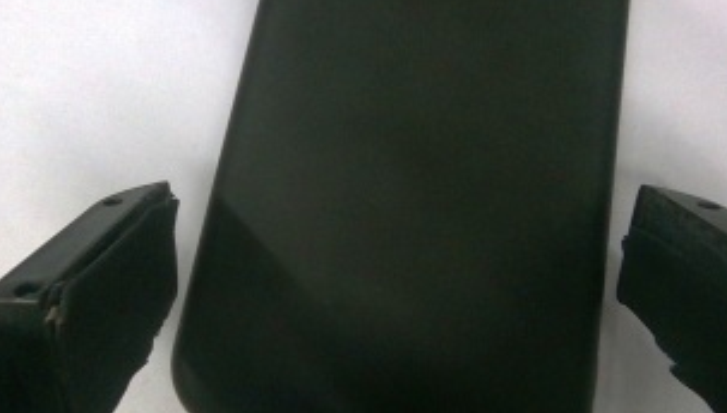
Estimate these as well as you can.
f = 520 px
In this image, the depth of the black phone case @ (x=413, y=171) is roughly 9 centimeters.
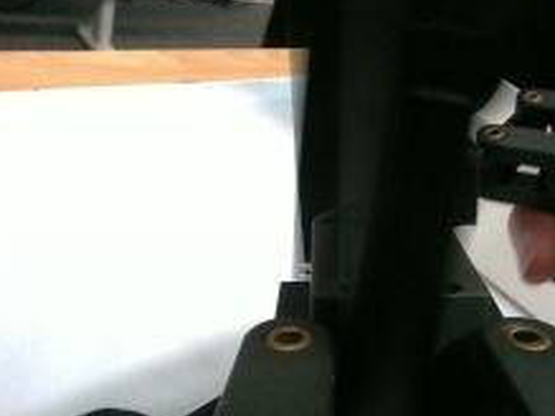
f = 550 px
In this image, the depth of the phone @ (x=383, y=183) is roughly 6 centimeters.
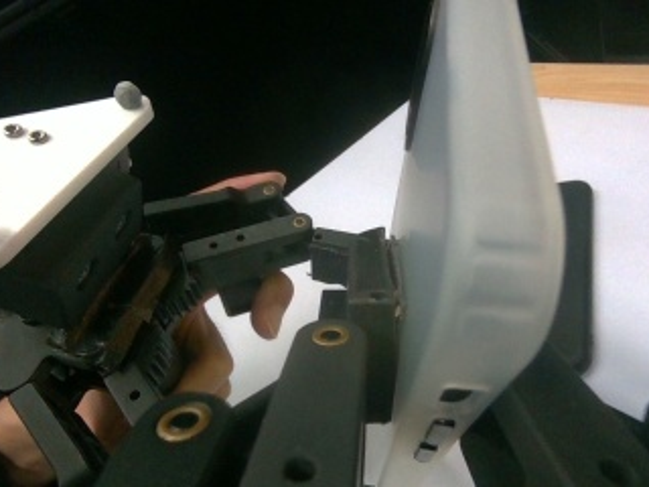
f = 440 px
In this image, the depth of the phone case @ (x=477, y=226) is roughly 5 centimeters.
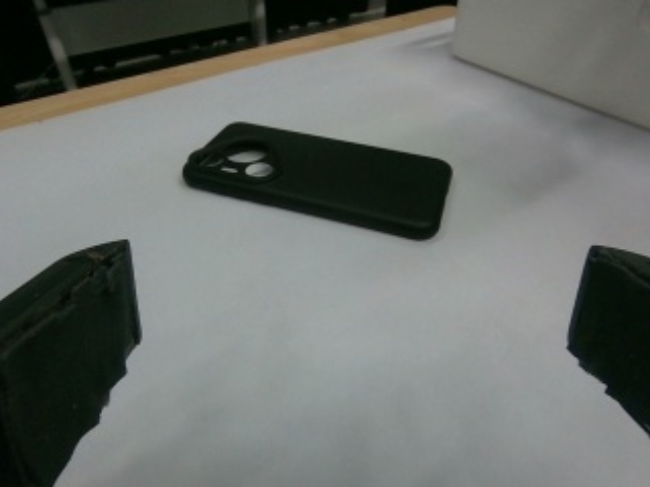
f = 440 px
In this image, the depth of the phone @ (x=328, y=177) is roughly 27 centimeters.
